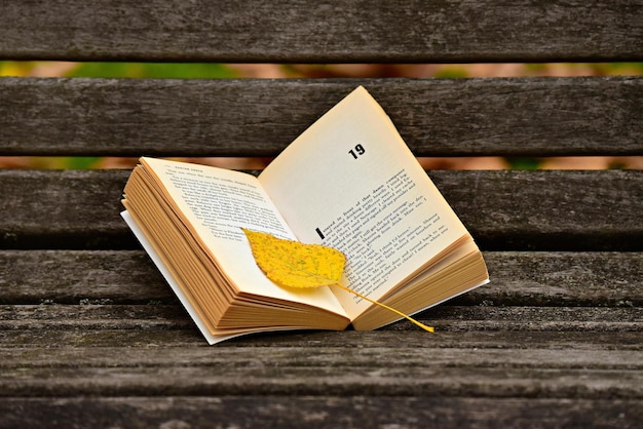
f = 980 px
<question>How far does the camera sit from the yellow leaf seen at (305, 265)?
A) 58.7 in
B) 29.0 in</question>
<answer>B)</answer>
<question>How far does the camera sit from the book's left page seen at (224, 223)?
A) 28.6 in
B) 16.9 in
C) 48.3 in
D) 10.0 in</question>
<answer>A)</answer>
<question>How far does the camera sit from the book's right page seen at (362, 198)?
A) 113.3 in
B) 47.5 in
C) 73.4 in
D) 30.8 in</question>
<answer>D)</answer>
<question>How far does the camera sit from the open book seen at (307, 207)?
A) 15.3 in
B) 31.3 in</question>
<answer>B)</answer>
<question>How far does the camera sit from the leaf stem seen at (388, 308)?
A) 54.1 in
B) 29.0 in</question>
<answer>B)</answer>
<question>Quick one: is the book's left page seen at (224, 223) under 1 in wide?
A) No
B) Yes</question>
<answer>A)</answer>
